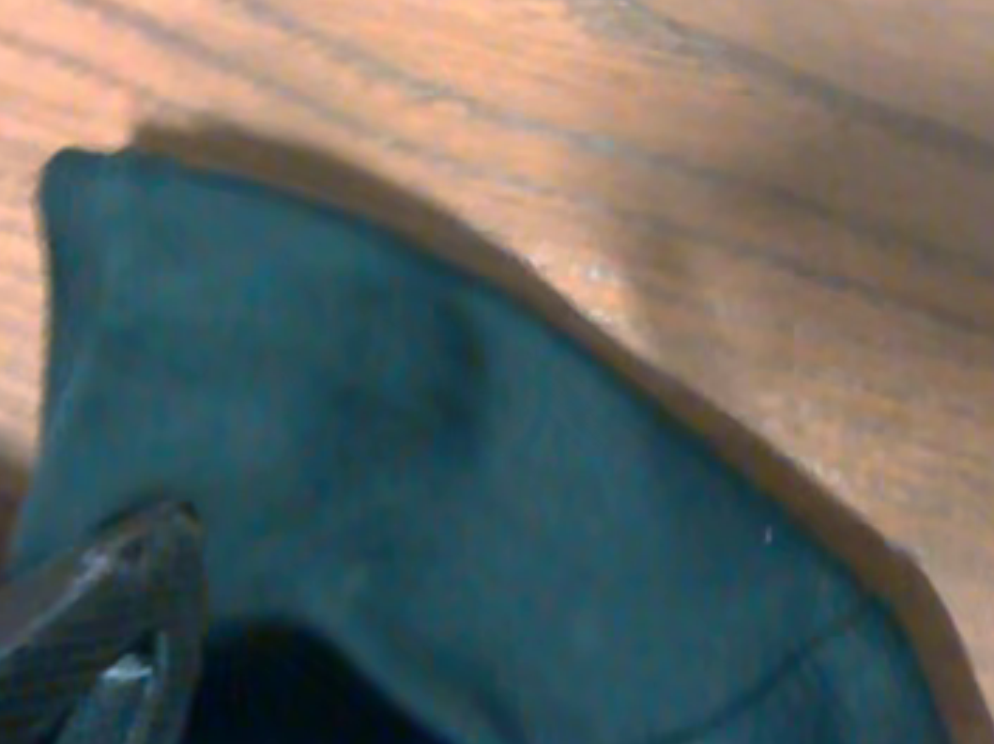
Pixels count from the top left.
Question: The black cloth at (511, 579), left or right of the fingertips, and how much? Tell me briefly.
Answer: It's 17 mm left.

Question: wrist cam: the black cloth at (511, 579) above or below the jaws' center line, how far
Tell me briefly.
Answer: 54 mm down relative to the gripper axis.

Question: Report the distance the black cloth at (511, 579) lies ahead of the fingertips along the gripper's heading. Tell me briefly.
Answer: Close to 53 mm.

